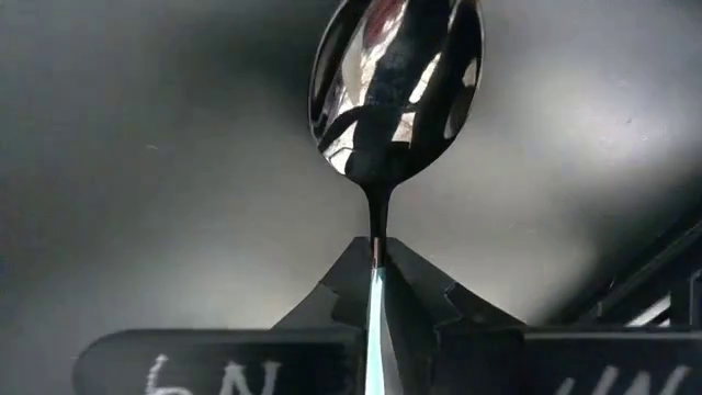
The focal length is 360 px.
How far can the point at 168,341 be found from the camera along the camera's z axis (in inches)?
1.36

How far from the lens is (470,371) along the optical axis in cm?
4.8

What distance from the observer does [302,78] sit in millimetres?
105

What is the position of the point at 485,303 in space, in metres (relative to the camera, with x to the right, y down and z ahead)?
(0.025, 0.020, 0.066)

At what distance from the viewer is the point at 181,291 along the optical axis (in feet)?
0.525

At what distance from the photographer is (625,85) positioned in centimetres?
10.5

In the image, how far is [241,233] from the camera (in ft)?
0.459

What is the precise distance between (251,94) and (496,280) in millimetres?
123

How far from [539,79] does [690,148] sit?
6.1cm

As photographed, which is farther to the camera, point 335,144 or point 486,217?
point 486,217

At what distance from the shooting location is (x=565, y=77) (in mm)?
104

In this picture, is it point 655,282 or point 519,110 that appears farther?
point 655,282

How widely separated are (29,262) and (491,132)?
19.1 centimetres

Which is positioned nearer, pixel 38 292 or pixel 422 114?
pixel 422 114

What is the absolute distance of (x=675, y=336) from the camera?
0.035 m

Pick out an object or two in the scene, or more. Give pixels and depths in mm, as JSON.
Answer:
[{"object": "dark shiny bowl", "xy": [395, 77], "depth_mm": 87}]

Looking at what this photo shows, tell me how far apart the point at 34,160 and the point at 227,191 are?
0.216 feet

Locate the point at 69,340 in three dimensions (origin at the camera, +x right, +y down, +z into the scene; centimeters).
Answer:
(-14.4, 7.6, 18.2)
